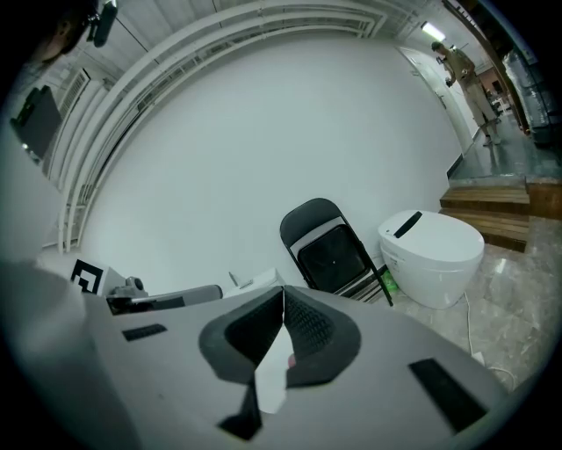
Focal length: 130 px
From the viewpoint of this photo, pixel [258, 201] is 92.6 cm away.
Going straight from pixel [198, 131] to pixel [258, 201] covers 80.3 cm.
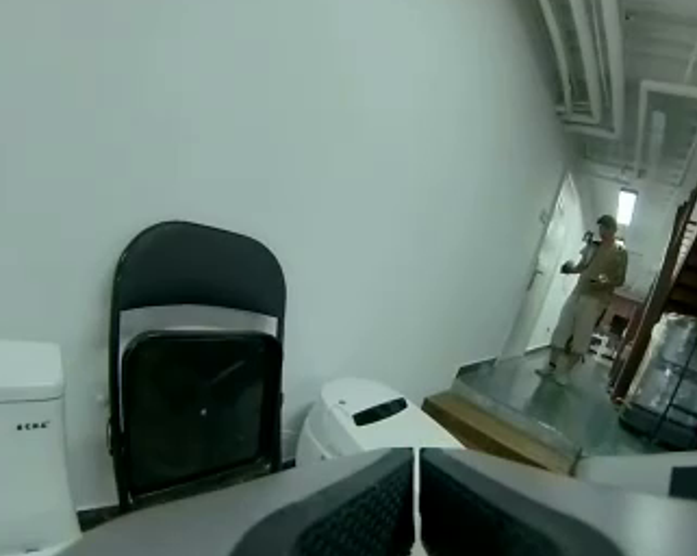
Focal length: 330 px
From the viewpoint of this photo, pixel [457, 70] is 122.1 cm away.
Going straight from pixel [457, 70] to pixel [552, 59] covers 133.0 cm.
